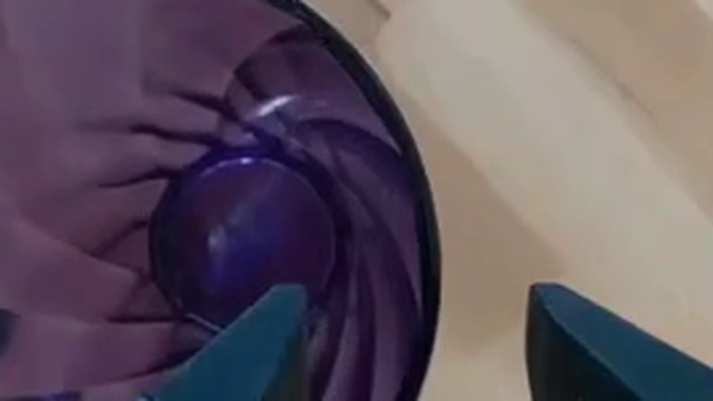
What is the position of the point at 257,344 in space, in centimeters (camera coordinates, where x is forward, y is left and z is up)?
(8.6, 1.0, -1.4)

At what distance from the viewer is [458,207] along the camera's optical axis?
10.62 inches

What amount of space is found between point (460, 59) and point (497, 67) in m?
0.012

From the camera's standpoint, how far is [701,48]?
27.0 centimetres

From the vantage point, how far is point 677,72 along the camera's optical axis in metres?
0.270

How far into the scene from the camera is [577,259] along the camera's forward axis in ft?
0.881

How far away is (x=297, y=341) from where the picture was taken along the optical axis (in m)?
0.090

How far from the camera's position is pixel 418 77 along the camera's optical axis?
271mm

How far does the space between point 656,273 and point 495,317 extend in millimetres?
52

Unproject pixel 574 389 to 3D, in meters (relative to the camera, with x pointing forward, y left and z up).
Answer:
(0.090, -0.023, -0.020)

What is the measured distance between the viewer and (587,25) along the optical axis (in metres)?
0.271

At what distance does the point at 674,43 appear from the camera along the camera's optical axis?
270 millimetres

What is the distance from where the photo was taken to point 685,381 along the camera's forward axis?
7.7 centimetres

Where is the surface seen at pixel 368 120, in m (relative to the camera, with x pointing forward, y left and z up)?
(0.137, -0.002, 0.013)
